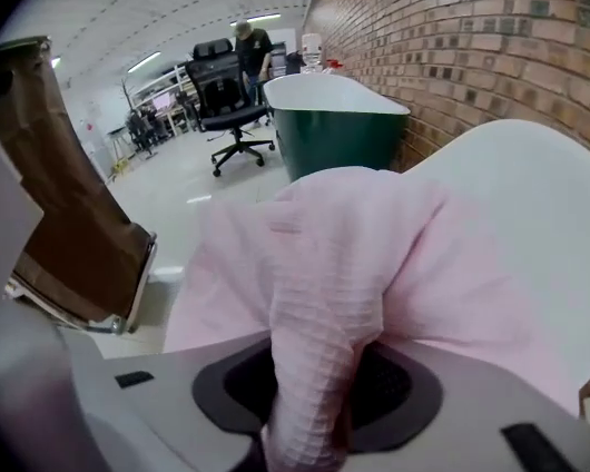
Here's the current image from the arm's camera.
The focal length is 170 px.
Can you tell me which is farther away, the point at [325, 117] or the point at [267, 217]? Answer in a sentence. Depth comparison of the point at [325, 117] and the point at [267, 217]: the farther is the point at [325, 117].
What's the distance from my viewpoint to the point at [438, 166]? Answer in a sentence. In this image, the depth of the point at [438, 166] is roughly 20.2 cm.
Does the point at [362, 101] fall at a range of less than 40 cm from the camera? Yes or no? No
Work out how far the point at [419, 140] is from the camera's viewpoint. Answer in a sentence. The point at [419, 140] has a depth from the camera of 55.3 cm.
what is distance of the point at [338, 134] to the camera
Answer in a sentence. Relative to the camera, the point at [338, 134] sits at a depth of 47.5 cm.
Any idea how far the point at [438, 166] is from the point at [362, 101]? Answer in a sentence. Measured point to point, the point at [438, 166] and the point at [362, 101] are 101.8 cm apart.
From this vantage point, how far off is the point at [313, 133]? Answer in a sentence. The camera is separated from the point at [313, 133] by 50.1 cm.
